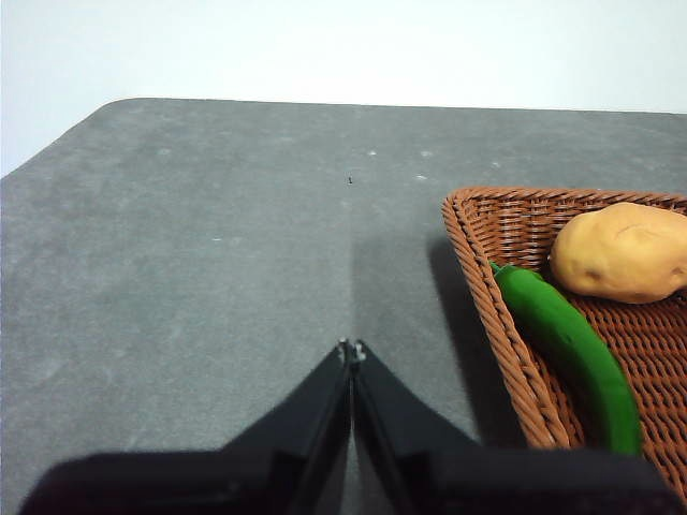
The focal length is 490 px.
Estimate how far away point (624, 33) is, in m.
0.690
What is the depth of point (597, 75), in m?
0.722
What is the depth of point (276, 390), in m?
0.273
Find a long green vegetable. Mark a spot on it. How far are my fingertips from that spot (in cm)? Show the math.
Where the fingertips would meet: pixel (351, 356), depth ≈ 13.3 cm
Long green vegetable: pixel (569, 343), depth ≈ 25.7 cm
Forward = object depth − fingertip depth = 25.7 − 13.3 = 12.4 cm
Right of the fingertips ≈ 11.4 cm
Down from the fingertips ≈ 1.8 cm
Distance = √(forward² + right² + down²) = √(12.4² + 11.4² + 1.8²) = 16.9 cm
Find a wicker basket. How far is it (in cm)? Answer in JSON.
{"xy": [483, 259], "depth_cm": 27.6}
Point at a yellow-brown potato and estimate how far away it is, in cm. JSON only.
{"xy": [623, 252], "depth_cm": 29.6}
